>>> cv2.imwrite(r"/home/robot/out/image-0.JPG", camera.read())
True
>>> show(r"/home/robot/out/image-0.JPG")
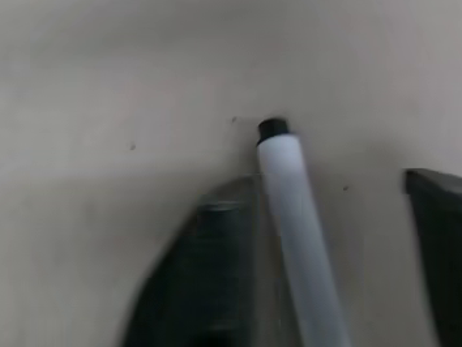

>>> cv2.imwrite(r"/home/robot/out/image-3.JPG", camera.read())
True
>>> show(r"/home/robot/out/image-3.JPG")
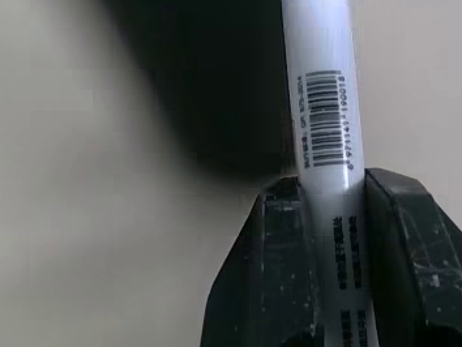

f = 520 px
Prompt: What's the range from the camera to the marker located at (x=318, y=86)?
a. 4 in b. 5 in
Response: a

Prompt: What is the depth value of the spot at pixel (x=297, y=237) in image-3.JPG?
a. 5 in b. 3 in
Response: b

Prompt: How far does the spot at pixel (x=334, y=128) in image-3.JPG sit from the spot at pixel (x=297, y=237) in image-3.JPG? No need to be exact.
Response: 1 in

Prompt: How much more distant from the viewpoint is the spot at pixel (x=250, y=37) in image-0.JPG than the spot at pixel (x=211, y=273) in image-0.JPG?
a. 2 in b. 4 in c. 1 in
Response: a

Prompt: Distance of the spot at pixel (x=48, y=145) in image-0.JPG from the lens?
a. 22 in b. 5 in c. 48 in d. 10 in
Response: b

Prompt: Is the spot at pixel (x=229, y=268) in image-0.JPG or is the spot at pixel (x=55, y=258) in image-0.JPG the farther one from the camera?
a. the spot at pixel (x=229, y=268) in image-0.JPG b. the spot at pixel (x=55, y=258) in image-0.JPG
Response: b

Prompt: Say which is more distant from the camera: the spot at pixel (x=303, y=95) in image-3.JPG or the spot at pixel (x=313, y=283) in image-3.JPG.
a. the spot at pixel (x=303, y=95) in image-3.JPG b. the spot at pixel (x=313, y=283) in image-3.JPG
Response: a

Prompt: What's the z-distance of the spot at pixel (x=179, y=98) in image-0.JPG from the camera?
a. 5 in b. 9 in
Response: a

